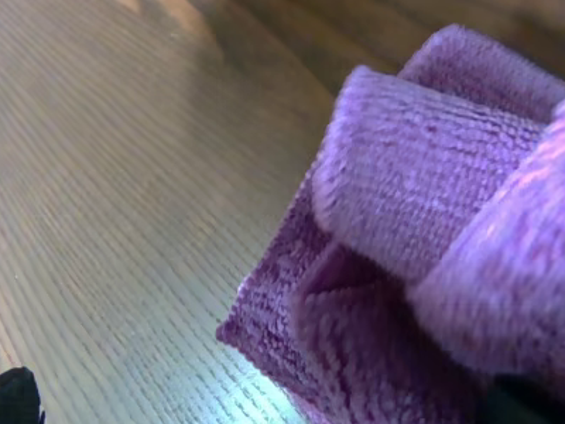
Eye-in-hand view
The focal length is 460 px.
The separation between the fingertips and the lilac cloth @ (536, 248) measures 6 cm.
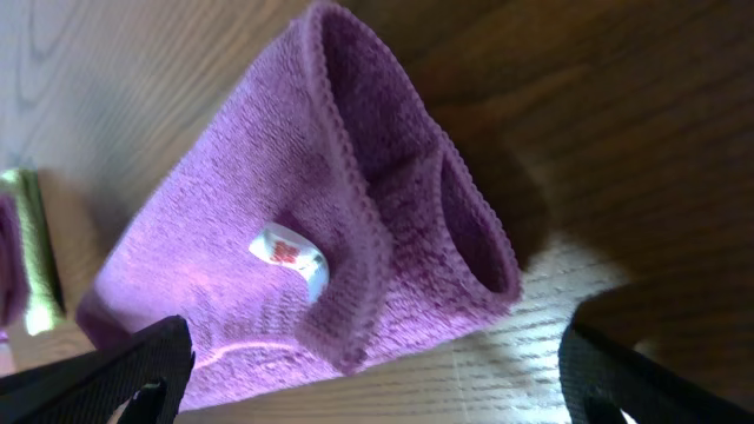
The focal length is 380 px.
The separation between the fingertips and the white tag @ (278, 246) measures 4 cm.
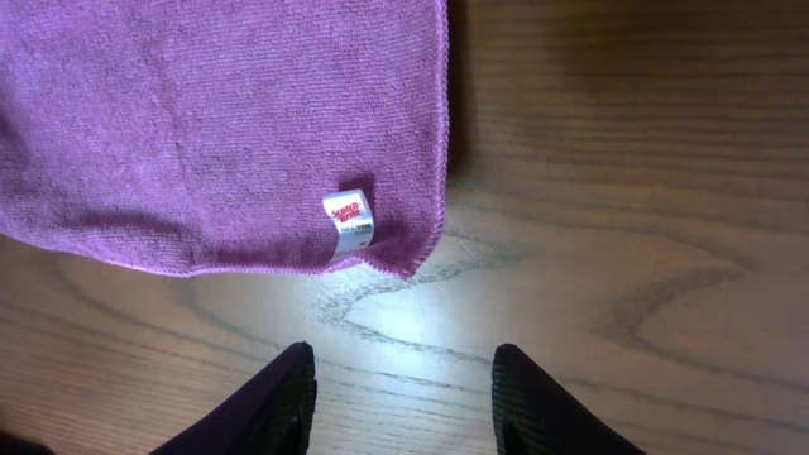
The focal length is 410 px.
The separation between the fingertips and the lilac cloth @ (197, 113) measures 17 cm.
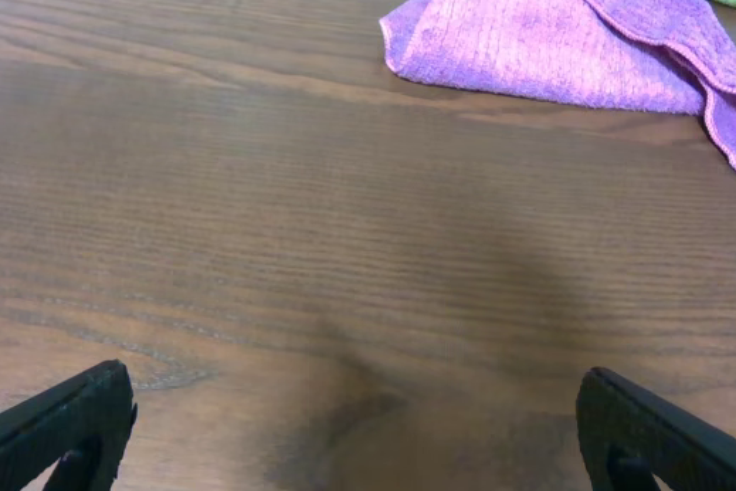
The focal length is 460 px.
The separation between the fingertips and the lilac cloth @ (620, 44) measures 33 cm.
